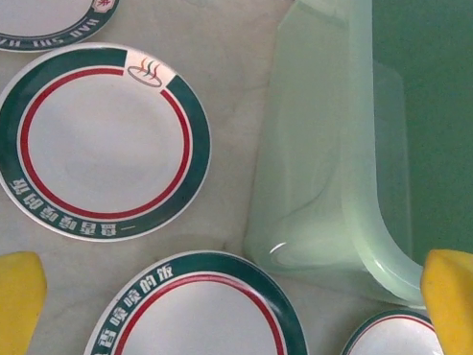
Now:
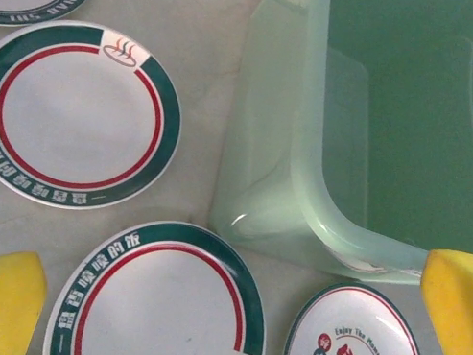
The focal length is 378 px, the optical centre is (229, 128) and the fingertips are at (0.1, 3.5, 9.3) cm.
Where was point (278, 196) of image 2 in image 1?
[326, 227]
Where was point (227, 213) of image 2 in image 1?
[264, 240]
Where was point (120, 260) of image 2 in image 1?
[152, 294]
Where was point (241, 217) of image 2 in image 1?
[280, 245]
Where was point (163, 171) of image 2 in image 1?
[194, 196]
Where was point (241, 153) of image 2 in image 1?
[277, 175]
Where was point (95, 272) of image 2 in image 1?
[127, 308]
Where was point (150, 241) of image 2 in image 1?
[183, 272]
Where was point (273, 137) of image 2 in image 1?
[314, 159]
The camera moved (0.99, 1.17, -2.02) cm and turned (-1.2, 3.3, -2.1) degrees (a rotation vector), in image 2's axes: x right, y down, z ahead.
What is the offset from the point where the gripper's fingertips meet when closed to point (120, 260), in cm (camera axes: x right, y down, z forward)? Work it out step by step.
Same point in image 1: (152, 294)
Lens distortion: small
Without the rotation = (152, 294) rotated by (1.2, -3.3, 2.1) degrees = (124, 284)
Parallax in y = 284 - 260 = 24 px
Pixels from centre = 284 - 128 = 156 px
Depth = (focal length * move down - pixels from centre * move ahead) / parallax = (378 * 1.17 - 156 * (-2.02)) / 24 = (442.26 - (-315.12)) / 24 = 757.38 / 24 = 31.6 cm
Right of the camera ~ -9.2 cm
Down from the camera ~ 11.1 cm
Offset = (right, down, depth) - fingertips = (-9.2, 11.1, 31.6) - (0.1, 3.5, 9.3) = (-9.3, 7.6, 22.3) cm
Is that point where the fingertips would close? no
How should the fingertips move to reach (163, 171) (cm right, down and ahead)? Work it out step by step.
Same point in image 1: (194, 196)
Lens distortion: small
Without the rotation = (194, 196) rotated by (1.2, -3.3, 2.1) degrees = (170, 187)
Parallax in y = 187 - 171 = 16 px
Pixels from centre = 187 - 128 = 59 px
Depth = (focal length * move down - pixels from centre * move ahead) / parallax = (378 * 1.17 - 59 * (-2.02)) / 16 = (442.26 - (-119.18)) / 16 = 561.44 / 16 = 35.1 cm
Right of the camera = (x - centre x) * depth / focal length = (163 - 229) * 35.1 / 378 = -6.1 cm
Down from the camera = (y - centre y) * depth / focal length = (171 - 128) * 35.1 / 378 = 4.0 cm
Offset = (right, down, depth) - fingertips = (-6.1, 4.0, 35.1) - (0.1, 3.5, 9.3) = (-6.2, 0.5, 25.8) cm
Is that point where the fingertips would close? no
